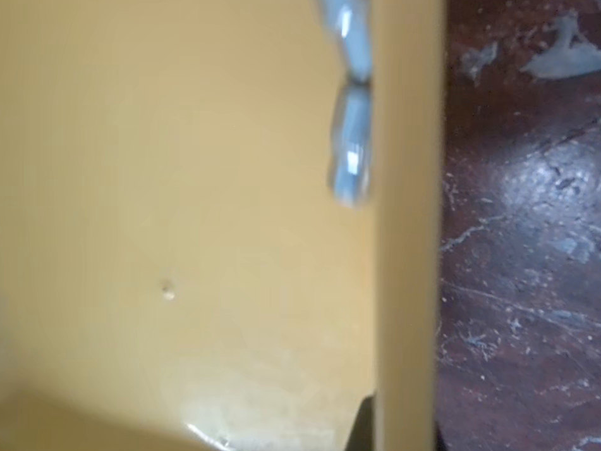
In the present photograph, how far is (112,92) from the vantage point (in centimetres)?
12.7

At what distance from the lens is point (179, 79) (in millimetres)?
118

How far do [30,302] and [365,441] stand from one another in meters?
0.127

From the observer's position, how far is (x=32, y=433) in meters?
0.180

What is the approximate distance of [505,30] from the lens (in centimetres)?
8.9

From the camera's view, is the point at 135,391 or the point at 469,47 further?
the point at 135,391

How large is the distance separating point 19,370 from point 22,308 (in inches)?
0.85

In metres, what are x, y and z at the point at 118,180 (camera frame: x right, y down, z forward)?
(-0.050, -0.013, 0.137)

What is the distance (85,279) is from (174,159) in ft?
0.172

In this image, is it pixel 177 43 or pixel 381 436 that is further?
pixel 177 43

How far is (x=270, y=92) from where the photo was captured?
0.360ft

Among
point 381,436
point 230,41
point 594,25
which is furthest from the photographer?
point 230,41

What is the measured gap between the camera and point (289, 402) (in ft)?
0.458

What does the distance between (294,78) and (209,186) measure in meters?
0.038

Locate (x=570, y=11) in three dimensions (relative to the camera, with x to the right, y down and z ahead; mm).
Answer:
(59, -44, 80)

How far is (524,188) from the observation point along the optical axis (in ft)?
0.355

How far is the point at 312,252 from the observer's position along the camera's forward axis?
11.9 centimetres
